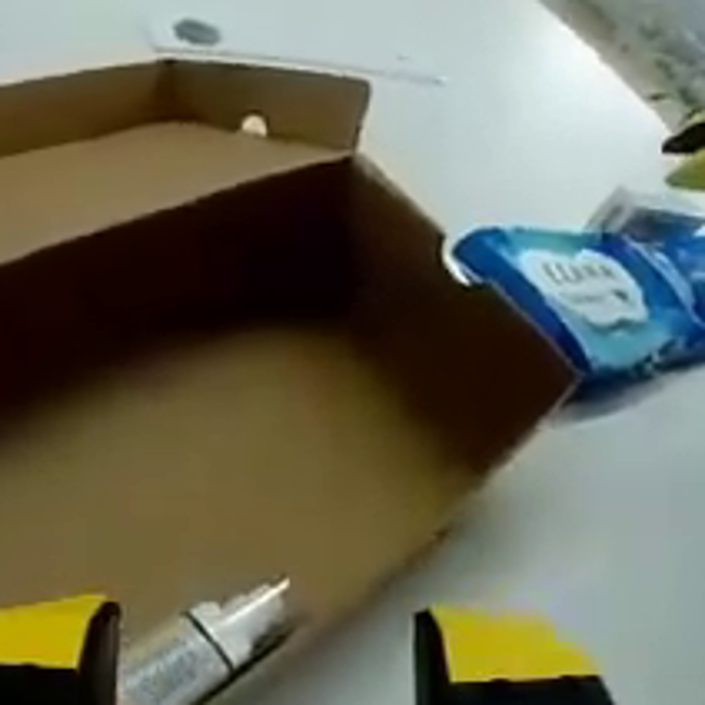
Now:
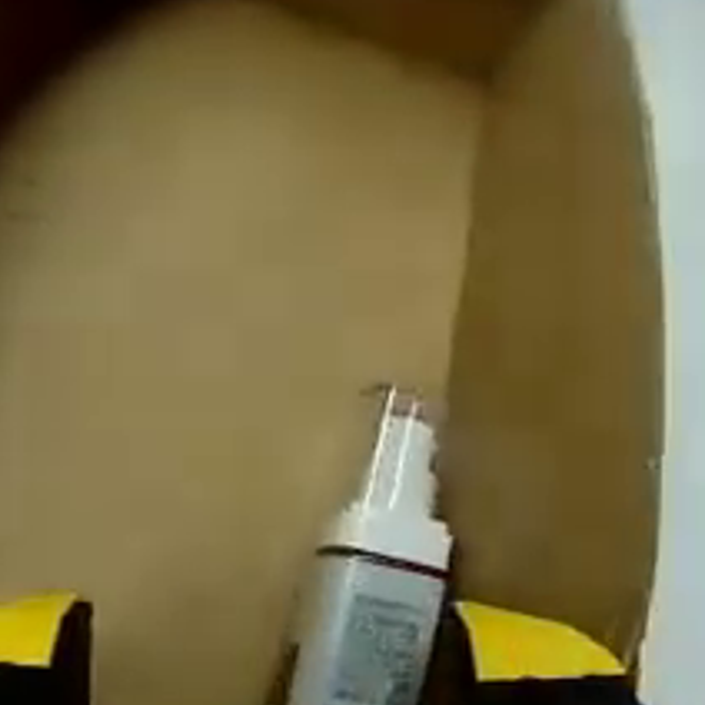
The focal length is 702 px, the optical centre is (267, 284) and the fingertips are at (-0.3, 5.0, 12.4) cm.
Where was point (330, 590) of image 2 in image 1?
[177, 639]
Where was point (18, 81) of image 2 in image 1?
[199, 314]
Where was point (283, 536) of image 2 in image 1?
[173, 616]
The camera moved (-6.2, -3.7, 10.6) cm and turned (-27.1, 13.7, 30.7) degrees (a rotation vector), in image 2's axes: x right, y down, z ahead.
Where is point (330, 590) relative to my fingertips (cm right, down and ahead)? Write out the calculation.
Match in image 1: (177, 639)
Lens distortion: too large to triangulate
Estimated depth ≈ 13.5 cm
Right of the camera ≈ 1.3 cm
Down from the camera ≈ 6.3 cm
From the fingertips = (right, down, depth) - fingertips = (1.3, 6.3, 13.5) - (-0.3, 5.0, 12.4) = (1.6, 1.3, 1.1) cm
Between the fingers? maybe
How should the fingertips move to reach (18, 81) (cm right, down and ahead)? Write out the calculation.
Match in image 1: (199, 314)
Lens distortion: too large to triangulate
Estimated depth ≈ 18.7 cm
Right of the camera ≈ -7.2 cm
Down from the camera ≈ -5.8 cm
From the fingertips = (right, down, depth) - fingertips = (-7.2, -5.8, 18.7) - (-0.3, 5.0, 12.4) = (-6.9, -10.8, 6.3) cm
Between the fingers? no
